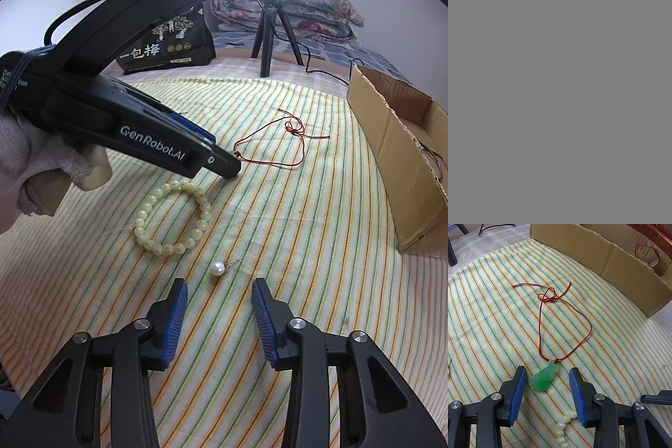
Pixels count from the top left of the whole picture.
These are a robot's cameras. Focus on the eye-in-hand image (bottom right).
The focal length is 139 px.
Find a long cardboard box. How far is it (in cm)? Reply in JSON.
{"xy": [604, 254], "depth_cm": 14.6}
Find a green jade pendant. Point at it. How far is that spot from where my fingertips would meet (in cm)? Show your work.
Where the fingertips would meet: pixel (546, 371), depth ≈ 13.1 cm
Green jade pendant: pixel (545, 378), depth ≈ 12.0 cm
Ahead = object depth - fingertip depth = 12.0 - 13.1 = -1.1 cm
Right of the fingertips ≈ -0.1 cm
Down from the fingertips ≈ 0.4 cm
Straight-line distance = √(ahead² + right² + down²) = √((-1.1)² + (-0.1)² + 0.4²) = 1.2 cm
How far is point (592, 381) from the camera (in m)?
0.123
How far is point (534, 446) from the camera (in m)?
0.094
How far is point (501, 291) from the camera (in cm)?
15.3
